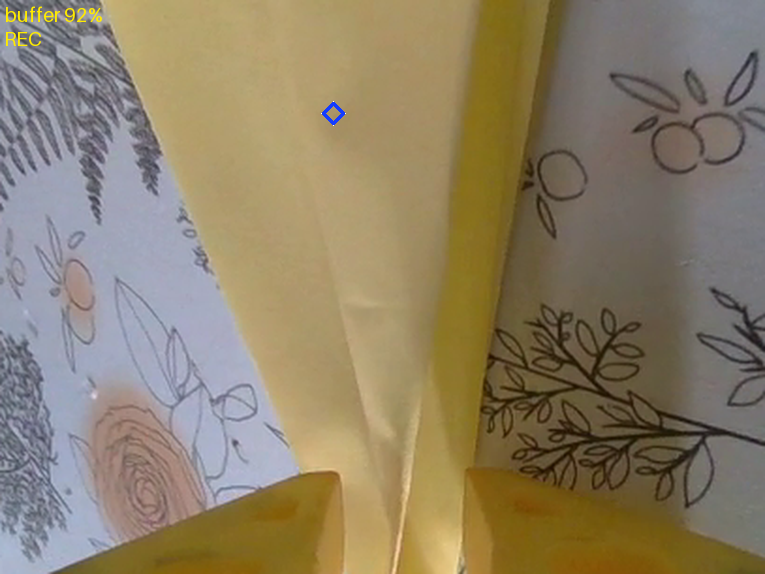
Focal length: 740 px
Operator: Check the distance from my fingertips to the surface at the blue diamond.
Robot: approximately 51mm
